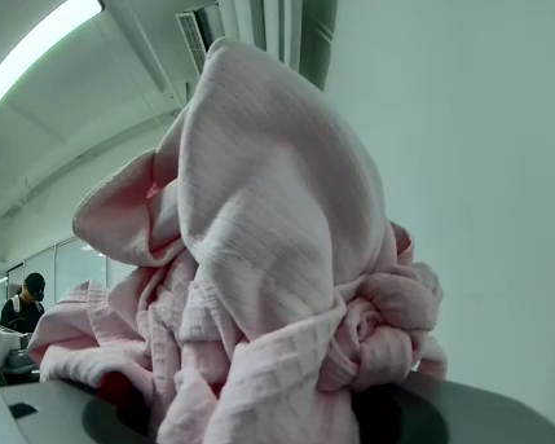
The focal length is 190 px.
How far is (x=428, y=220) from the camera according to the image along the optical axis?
75.5cm

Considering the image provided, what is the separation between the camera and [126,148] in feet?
7.452

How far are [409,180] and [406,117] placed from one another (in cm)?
28.2

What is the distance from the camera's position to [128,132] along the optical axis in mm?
2198

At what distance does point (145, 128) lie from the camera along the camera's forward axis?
7.654 ft

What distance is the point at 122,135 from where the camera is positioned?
216.2cm

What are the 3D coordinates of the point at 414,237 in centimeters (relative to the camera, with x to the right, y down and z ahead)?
(66.5, 5.3, 85.8)

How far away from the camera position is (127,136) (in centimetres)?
227.1

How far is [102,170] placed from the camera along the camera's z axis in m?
2.168

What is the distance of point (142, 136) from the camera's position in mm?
2330

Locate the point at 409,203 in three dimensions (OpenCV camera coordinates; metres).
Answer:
(0.632, -0.105, 0.870)

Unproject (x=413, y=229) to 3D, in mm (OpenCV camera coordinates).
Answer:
(657, 17, 863)

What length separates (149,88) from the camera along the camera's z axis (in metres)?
1.787
